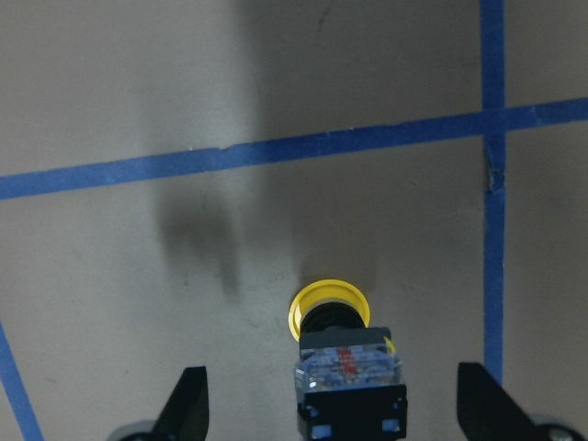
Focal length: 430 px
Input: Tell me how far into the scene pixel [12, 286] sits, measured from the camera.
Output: 20.0cm.
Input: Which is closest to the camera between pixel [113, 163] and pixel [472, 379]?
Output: Pixel [472, 379].
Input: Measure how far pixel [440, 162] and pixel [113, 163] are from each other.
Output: 14.4cm.
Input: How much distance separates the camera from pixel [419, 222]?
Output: 20.1cm.
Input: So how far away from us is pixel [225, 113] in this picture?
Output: 18.2cm.
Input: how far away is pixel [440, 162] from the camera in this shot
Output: 19.3cm.
